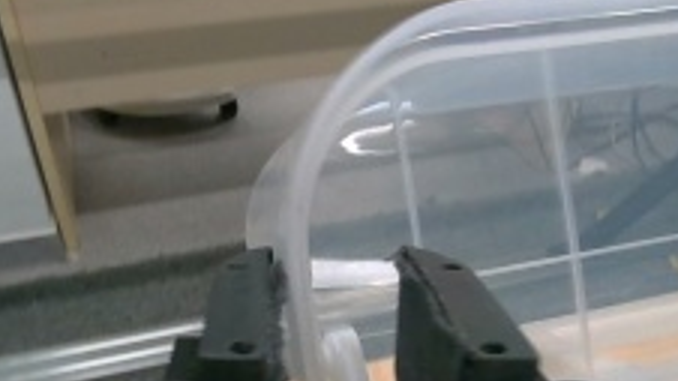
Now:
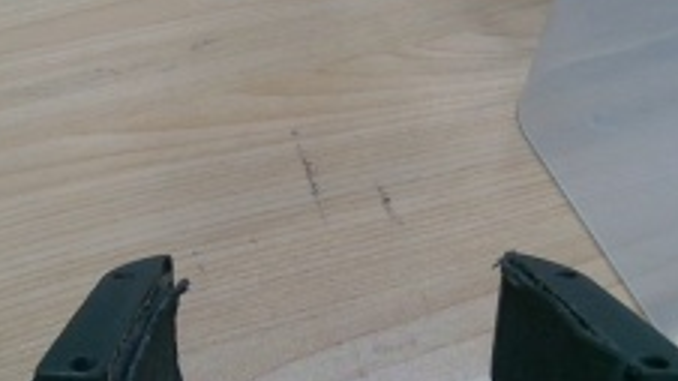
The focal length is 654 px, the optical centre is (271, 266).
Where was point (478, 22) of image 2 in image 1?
out of view
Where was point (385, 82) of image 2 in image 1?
out of view
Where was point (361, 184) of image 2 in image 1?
out of view
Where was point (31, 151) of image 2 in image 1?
out of view
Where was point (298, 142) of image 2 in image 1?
out of view
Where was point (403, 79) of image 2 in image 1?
out of view
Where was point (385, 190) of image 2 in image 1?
out of view
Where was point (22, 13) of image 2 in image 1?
out of view
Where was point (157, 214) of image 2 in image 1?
out of view
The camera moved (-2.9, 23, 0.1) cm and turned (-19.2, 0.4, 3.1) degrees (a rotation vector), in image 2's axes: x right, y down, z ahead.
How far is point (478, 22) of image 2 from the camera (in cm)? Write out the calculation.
Same point in image 1: out of view, so can't triangulate
Estimated depth ≈ 25.4 cm
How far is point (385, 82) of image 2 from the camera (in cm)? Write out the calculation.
Same point in image 1: out of view, so can't triangulate
Estimated depth ≈ 24.0 cm
